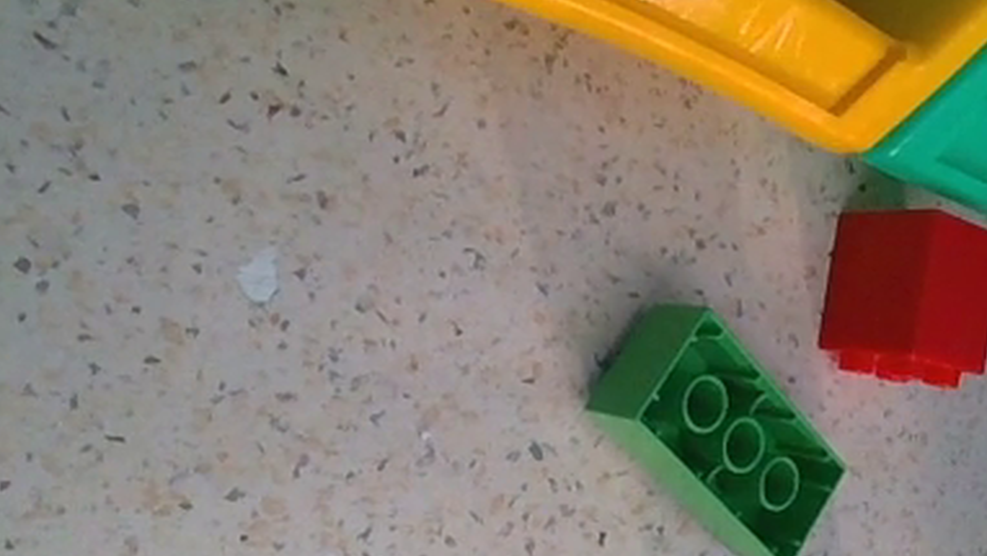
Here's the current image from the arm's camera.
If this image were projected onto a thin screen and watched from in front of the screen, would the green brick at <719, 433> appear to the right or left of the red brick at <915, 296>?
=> left
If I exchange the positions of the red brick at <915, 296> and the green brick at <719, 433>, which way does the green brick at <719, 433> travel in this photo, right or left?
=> right
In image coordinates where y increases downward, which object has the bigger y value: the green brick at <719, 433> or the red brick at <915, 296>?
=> the green brick
